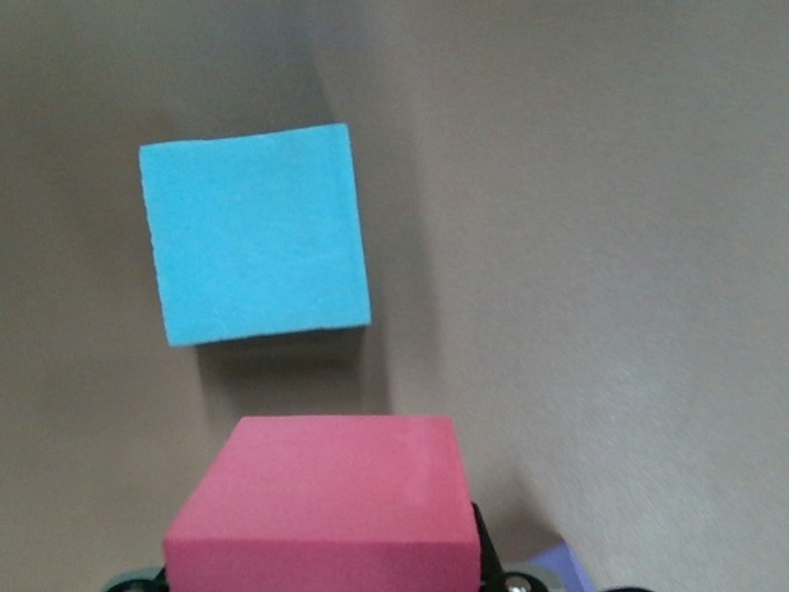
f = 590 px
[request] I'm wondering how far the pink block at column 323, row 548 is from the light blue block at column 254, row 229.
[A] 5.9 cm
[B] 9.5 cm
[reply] B
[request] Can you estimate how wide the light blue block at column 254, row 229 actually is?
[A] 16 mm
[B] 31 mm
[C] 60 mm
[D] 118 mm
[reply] C
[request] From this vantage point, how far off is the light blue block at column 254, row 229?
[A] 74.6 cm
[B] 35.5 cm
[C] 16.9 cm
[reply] C
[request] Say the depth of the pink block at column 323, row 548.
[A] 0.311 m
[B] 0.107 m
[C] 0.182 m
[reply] B
